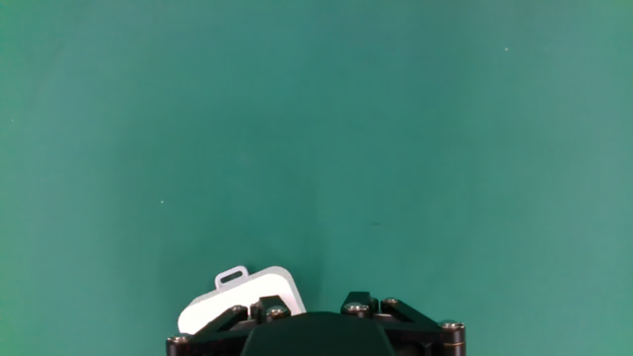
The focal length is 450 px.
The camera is 30.3 cm above the table.
